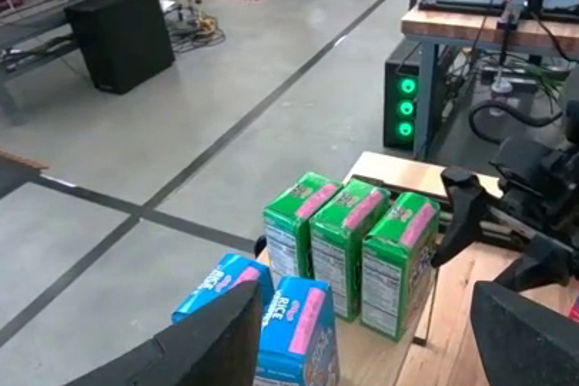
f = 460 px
For the fingers to line up with the green cereal box at (400,245), the hand should shift 4.4cm to the right.
From the current fingertip position, the blue cereal box at (297,373) is reached by moving 3.2cm to the left, 13.8cm down and 15.1cm forward.
Ignoring sideways offset, the green cereal box at (400,245) is ahead of the fingertips along the approach axis by 24.4cm.
